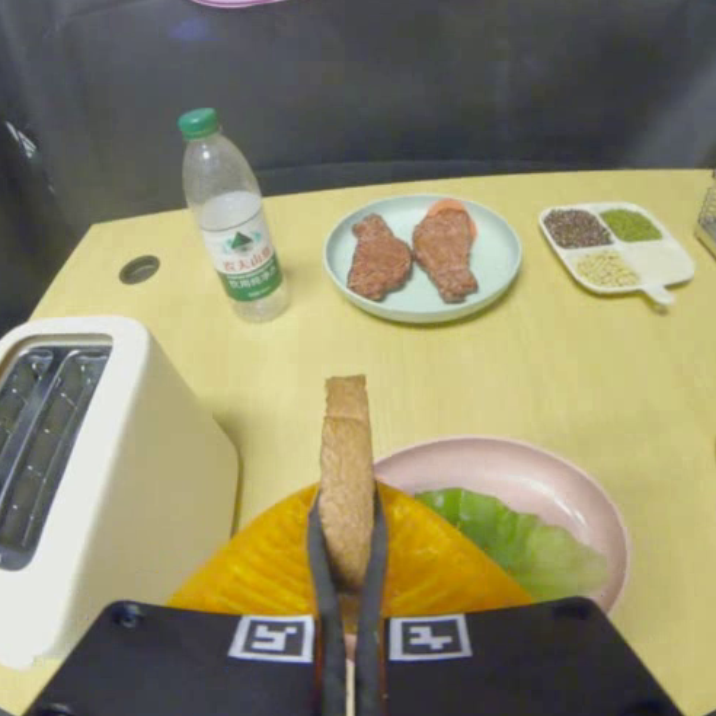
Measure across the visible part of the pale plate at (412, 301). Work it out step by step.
Physical size ≈ 21.5 cm
Opposite edges: (325, 259), (520, 259)
Size in the image = 520 − 325 = 195 px
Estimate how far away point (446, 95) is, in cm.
66.8
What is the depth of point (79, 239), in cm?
79.3
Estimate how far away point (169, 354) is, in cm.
46.4
